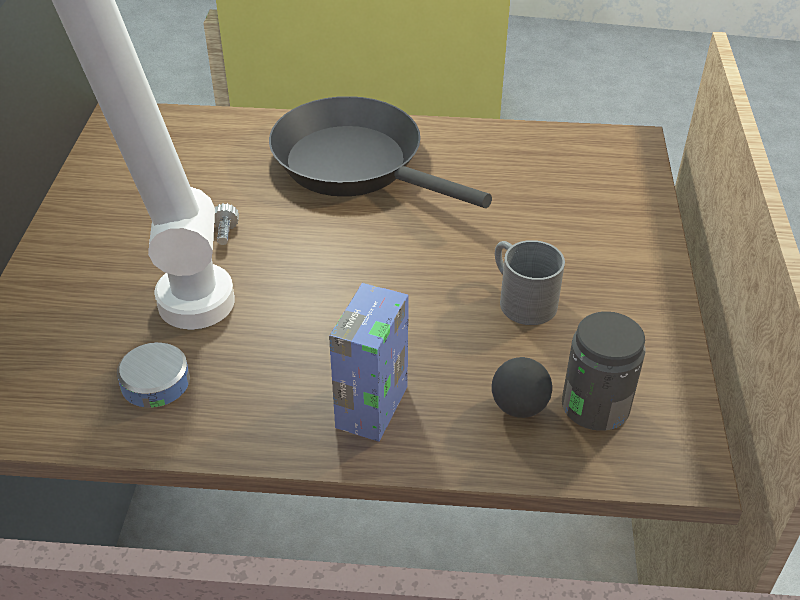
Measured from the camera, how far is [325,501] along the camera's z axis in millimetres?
1998

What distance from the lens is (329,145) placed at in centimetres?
159.6

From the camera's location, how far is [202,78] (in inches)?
125.95

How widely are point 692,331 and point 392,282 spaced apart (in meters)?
0.410

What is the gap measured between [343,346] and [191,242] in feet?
0.871

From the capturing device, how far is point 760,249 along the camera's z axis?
1.231m

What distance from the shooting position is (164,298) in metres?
1.286

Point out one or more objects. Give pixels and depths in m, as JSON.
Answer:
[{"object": "pan", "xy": [355, 149], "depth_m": 1.588}, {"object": "can", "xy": [153, 375], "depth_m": 1.187}]

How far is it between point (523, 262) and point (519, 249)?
0.027m

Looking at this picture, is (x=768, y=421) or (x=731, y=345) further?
(x=731, y=345)

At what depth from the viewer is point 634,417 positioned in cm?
118.6

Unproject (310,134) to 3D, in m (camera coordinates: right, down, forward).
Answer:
(-0.149, -0.275, 1.619)

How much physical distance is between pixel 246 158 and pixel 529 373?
67.0 centimetres

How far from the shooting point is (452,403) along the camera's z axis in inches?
47.30

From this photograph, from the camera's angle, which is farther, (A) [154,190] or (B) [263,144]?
(B) [263,144]

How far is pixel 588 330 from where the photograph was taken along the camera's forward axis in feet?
3.652

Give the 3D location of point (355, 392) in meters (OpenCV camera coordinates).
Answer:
(-0.051, 0.106, 1.111)

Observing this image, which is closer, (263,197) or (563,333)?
(563,333)
